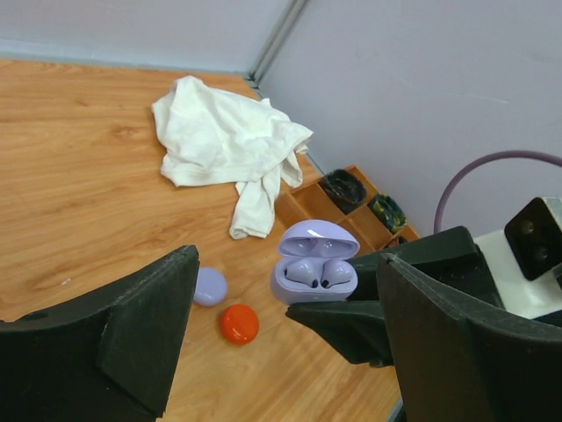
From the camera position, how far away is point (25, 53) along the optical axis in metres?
0.509

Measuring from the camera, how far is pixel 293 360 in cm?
44.2

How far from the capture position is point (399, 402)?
495 mm

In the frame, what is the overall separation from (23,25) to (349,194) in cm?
57.2

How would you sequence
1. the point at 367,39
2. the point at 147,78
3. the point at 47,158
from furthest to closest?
the point at 367,39
the point at 147,78
the point at 47,158

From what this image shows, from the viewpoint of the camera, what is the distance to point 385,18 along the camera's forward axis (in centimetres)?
67.2

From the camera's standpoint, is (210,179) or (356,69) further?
(356,69)

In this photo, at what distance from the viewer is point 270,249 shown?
21.18 inches

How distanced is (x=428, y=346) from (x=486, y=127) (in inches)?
25.15

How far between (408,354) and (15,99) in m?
0.558

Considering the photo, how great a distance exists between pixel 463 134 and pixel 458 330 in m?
0.656

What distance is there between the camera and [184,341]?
1.253ft

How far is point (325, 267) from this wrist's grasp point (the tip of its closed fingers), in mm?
49

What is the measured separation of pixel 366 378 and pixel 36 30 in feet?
2.304

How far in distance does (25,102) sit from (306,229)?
0.478 m

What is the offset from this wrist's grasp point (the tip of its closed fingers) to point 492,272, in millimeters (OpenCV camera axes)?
(132, 19, 68)

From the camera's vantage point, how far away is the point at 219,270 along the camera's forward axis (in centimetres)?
46.3

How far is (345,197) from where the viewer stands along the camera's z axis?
2.079ft

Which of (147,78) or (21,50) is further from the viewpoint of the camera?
(147,78)

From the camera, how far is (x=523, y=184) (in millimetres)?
596

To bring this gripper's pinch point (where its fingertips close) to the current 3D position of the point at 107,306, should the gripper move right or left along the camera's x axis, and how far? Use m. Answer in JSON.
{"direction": "left", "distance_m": 0.042}

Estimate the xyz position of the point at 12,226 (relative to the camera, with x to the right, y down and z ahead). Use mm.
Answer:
(-288, 13, 356)

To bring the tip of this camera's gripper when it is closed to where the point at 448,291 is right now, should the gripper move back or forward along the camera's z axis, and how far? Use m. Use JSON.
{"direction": "back", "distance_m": 0.052}

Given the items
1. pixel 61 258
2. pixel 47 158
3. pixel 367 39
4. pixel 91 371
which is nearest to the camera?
pixel 91 371

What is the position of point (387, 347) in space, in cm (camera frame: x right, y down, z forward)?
(6.4, 8.4, 21.6)

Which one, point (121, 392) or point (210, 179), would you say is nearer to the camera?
point (121, 392)

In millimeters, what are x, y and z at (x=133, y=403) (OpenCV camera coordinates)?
(-41, 51, 91)
